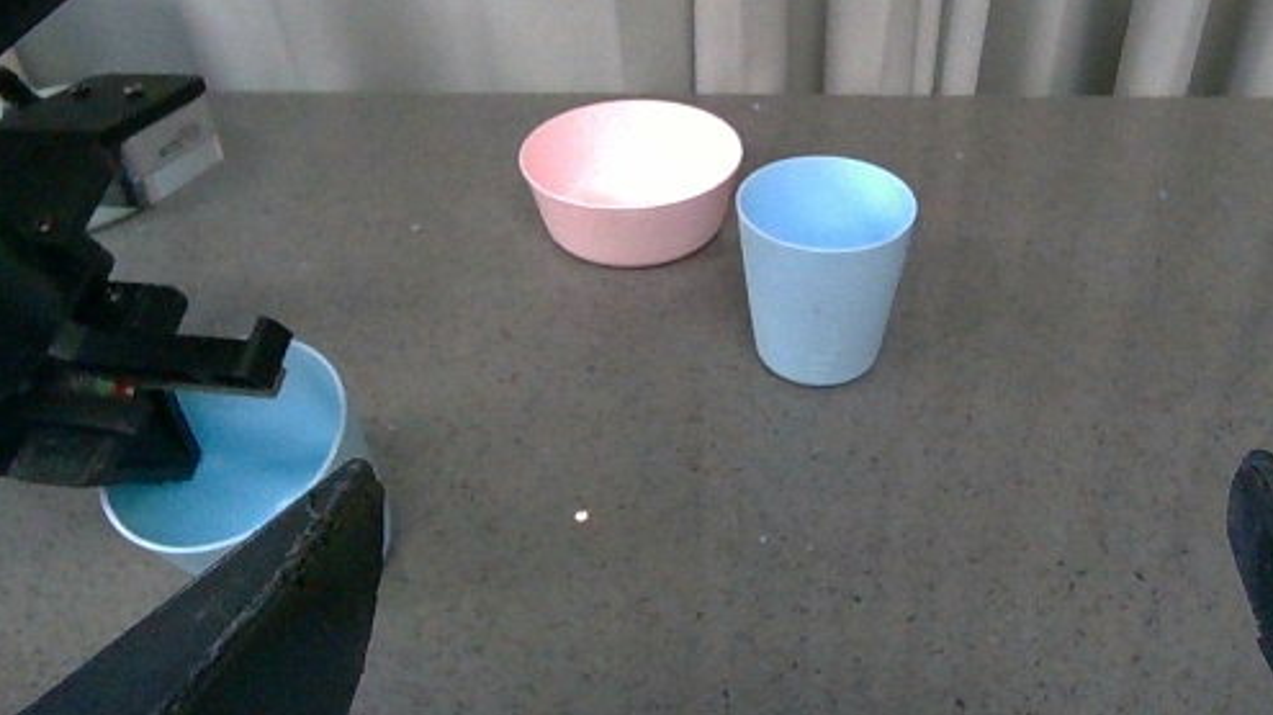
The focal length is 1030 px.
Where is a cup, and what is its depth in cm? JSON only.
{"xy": [824, 217], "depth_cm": 48.7}
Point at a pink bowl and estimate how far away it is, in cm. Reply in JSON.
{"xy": [628, 178], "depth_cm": 61.9}
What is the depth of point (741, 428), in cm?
44.7
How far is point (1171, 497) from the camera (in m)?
0.41
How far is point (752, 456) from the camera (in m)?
0.43
